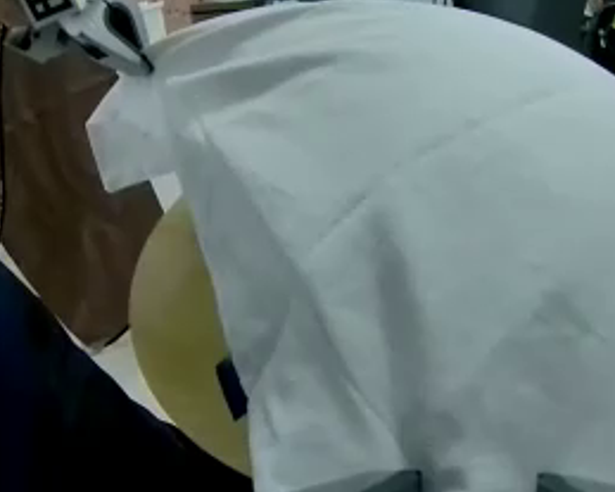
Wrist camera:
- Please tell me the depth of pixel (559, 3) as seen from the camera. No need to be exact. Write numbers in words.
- forty-nine centimetres
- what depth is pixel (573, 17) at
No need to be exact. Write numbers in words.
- forty-eight centimetres
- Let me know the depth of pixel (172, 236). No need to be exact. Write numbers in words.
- forty-four centimetres
